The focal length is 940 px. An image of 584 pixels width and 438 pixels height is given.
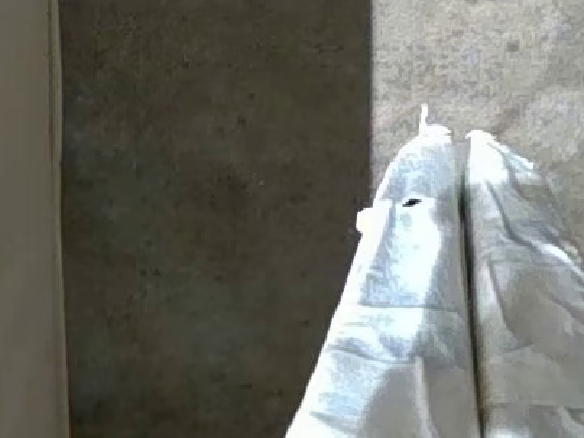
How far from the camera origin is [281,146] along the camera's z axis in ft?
1.753

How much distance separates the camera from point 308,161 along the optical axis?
534mm

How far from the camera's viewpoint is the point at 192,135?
0.539 m

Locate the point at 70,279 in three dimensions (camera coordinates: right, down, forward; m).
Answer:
(-0.128, 0.036, 0.555)

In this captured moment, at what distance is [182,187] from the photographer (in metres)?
0.543

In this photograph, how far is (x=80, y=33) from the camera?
1.768ft

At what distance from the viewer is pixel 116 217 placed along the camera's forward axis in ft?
1.799

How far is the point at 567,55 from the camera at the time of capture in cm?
51.1

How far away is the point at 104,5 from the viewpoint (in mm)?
535

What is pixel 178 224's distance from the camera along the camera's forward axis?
54.6 centimetres

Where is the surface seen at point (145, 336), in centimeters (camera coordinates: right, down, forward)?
(-8.5, 6.9, 55.5)
